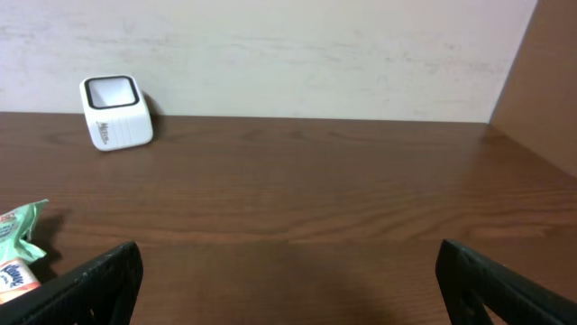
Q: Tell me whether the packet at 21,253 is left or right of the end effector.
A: left
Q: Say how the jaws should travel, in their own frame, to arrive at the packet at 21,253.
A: left: 23.3 cm, down: 10.7 cm and forward: 12.4 cm
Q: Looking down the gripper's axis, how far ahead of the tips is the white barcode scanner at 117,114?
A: 35.9 cm
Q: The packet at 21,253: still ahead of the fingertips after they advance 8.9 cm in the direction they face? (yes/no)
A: yes
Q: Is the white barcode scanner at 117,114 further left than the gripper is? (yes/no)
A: yes
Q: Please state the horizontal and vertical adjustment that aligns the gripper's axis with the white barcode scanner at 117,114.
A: left: 25.9 cm and down: 4.7 cm
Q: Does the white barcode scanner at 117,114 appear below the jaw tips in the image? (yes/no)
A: no
